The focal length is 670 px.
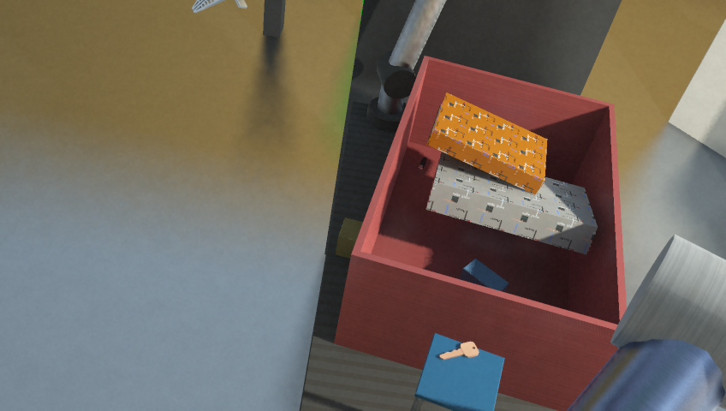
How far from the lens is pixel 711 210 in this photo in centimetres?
255.6

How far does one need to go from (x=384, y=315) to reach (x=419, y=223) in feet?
1.144

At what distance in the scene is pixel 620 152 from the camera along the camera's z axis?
2.746 m

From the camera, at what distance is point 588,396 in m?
0.520

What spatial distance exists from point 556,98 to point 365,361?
678mm

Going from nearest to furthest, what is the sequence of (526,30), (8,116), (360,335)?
(360,335)
(526,30)
(8,116)

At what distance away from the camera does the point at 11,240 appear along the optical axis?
1969 mm

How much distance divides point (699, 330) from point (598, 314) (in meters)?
0.563

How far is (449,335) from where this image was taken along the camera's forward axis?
3.359 feet

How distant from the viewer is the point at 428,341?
3.430 ft

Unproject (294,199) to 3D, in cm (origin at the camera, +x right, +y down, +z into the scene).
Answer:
(-23.0, -1.9, 226.6)

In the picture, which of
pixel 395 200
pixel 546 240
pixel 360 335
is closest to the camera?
pixel 360 335

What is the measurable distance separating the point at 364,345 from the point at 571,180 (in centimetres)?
67.7

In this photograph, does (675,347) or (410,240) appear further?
(410,240)

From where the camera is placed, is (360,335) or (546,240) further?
(546,240)

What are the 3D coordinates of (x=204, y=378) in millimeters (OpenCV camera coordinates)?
(-411, 446, 1734)

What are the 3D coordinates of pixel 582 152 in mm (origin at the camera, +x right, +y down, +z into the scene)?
(473, -113, 1444)

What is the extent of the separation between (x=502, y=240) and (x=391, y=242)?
23.1 centimetres

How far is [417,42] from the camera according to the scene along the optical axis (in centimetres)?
142.6

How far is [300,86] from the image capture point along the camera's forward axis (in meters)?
2.759

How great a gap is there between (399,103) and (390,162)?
440mm

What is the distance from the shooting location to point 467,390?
0.815 m

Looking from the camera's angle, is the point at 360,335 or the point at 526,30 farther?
the point at 526,30
